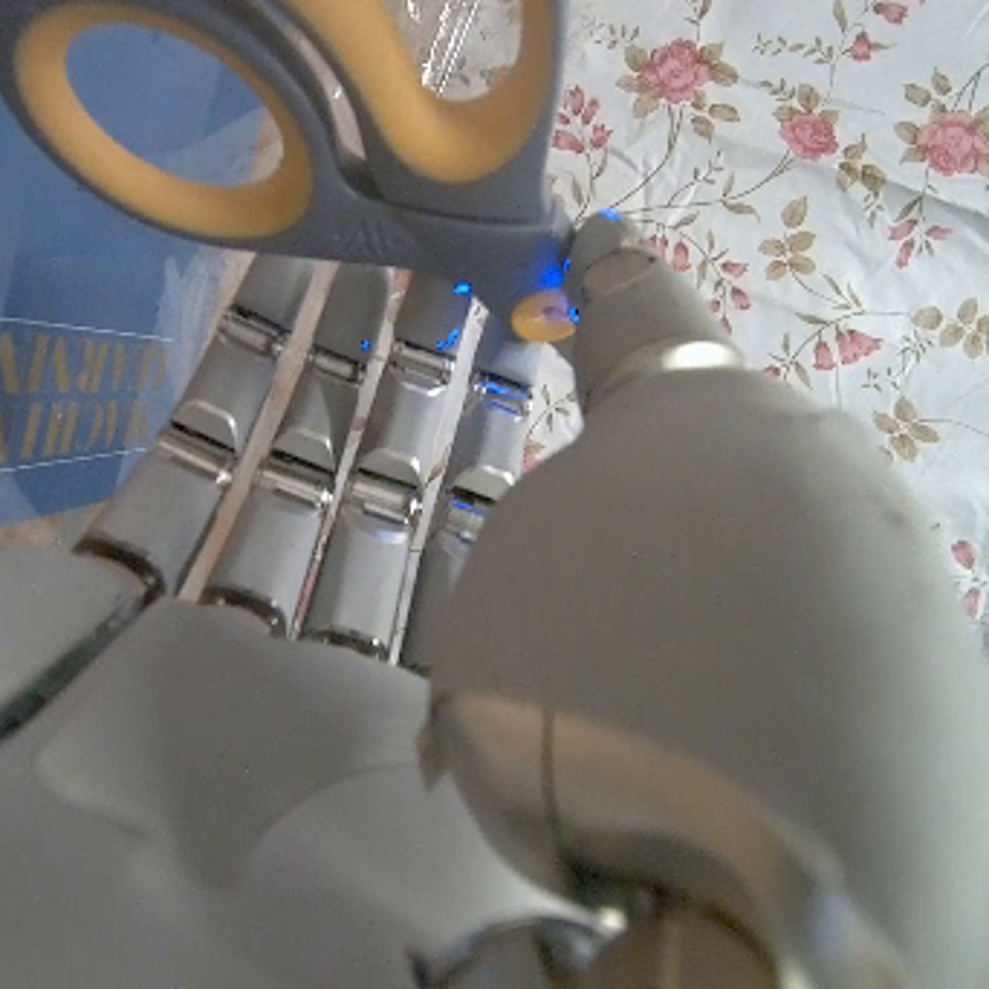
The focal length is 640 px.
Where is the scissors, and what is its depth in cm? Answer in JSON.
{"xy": [432, 206], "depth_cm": 10.6}
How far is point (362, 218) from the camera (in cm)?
11.0
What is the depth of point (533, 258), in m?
0.114
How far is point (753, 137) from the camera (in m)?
0.577
